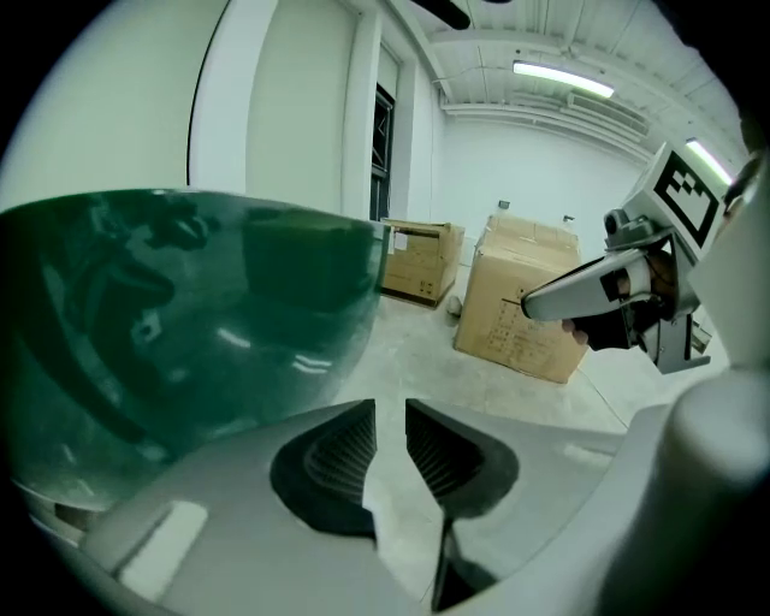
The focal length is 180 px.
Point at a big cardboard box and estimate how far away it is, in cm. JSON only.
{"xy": [424, 253], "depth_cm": 102.7}
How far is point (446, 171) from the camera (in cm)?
239.6
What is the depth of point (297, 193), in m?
0.893
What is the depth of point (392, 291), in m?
1.259
